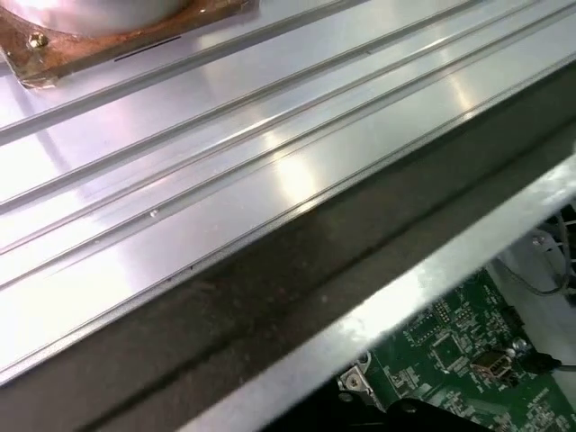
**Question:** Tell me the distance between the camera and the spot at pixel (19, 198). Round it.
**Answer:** 0.20 metres

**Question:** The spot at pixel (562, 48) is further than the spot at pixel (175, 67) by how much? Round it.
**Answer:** 0.06 metres

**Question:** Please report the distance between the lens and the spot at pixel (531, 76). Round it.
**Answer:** 0.28 metres

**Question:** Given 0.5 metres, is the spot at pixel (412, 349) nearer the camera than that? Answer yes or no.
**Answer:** Yes

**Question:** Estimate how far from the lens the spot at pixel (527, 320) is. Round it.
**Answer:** 0.23 metres

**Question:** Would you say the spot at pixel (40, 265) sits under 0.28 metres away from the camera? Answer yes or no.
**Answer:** Yes

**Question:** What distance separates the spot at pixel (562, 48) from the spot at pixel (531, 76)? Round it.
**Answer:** 0.04 metres

